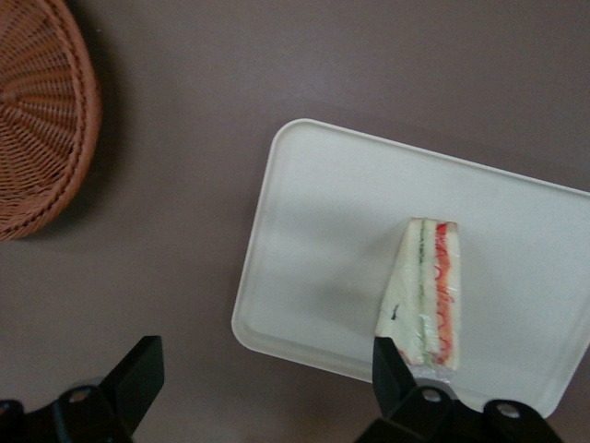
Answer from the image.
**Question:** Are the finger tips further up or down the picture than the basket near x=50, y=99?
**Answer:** down

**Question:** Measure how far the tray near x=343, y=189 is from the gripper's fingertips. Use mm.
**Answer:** 234 millimetres

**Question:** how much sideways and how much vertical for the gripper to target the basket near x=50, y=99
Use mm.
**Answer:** 241 millimetres to the left, 147 millimetres up

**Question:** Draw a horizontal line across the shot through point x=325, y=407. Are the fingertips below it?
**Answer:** no

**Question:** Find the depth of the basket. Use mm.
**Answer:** 365 millimetres

